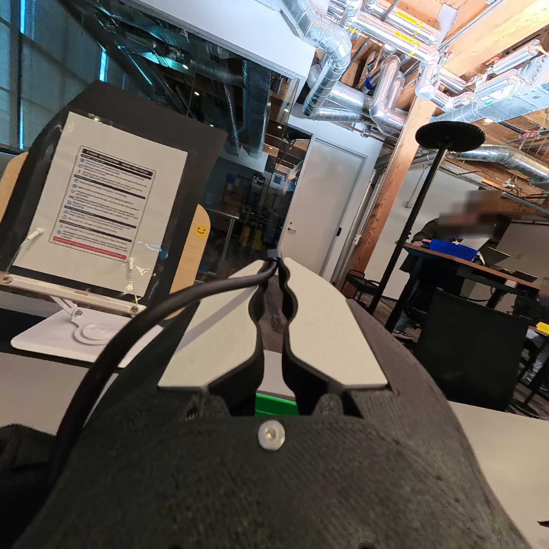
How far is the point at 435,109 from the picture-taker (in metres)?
2.74

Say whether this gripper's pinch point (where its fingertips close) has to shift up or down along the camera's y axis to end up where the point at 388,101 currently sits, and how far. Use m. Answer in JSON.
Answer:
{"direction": "up", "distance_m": 2.076}

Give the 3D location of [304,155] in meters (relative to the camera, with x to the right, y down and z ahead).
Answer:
(0.484, -1.920, 3.731)

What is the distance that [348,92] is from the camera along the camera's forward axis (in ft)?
9.43

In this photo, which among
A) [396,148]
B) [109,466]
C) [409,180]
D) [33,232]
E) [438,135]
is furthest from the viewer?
[409,180]

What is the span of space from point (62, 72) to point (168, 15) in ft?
8.78

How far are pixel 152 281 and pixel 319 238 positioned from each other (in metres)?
4.02

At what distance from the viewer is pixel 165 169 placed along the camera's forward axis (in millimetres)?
430

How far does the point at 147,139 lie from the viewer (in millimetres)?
425

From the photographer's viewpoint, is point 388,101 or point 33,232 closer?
point 33,232

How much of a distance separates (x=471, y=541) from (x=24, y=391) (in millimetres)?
538

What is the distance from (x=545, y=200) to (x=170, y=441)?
25.498 ft

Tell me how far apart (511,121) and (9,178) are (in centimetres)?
454.9

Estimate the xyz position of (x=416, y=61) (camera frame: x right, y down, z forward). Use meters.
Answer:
(1.632, -2.443, 2.647)

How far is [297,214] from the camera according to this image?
4.06m

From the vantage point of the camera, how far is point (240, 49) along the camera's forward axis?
2.21 m

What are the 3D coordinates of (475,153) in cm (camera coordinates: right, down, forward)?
(287.0, -172.5, 328.1)

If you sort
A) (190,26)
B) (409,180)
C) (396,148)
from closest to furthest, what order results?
(190,26), (396,148), (409,180)

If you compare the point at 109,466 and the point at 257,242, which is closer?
the point at 109,466

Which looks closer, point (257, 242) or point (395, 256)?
point (395, 256)

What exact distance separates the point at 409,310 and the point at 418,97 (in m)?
2.33

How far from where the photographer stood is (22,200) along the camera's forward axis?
15.33 inches

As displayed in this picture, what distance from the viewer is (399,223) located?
491.7cm

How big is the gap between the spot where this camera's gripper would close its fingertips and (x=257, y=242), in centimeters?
466.9

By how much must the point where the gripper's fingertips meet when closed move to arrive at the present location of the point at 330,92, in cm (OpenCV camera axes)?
(69.6, -223.0, 269.0)

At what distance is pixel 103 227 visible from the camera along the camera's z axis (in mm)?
412

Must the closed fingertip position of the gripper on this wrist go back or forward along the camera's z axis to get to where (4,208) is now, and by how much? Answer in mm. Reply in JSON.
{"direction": "forward", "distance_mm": 240}
